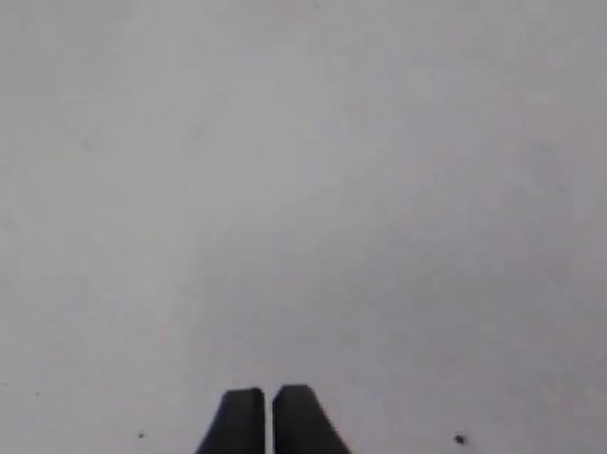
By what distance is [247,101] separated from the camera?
21.4 centimetres

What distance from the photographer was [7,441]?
10.04 inches

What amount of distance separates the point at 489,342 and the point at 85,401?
0.140m

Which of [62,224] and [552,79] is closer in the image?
[552,79]

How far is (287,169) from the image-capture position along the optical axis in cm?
20.0

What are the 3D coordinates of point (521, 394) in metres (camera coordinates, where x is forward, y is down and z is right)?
(0.153, 0.035, 0.046)

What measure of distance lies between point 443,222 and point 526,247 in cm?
2.0

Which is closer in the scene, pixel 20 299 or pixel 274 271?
pixel 274 271

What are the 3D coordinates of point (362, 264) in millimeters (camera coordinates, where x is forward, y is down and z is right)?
(181, 10, 15)

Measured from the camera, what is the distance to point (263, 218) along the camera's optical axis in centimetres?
20.2

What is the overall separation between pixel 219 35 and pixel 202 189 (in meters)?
0.051

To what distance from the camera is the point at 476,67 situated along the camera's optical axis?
0.172 meters

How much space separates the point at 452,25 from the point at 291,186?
5.9 centimetres

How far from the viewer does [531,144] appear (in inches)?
6.36

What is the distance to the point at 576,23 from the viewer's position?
0.527 feet

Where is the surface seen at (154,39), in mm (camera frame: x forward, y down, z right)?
(244, -66, -52)

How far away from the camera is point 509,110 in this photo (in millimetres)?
166

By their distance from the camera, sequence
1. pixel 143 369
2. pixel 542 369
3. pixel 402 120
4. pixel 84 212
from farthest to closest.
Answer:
pixel 84 212 > pixel 143 369 > pixel 402 120 > pixel 542 369

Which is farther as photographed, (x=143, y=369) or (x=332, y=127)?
(x=143, y=369)

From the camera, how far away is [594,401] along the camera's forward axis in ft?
0.476

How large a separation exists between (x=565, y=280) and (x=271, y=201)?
0.083m

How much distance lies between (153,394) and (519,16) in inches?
5.81

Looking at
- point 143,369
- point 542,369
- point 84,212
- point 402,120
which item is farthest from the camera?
point 84,212
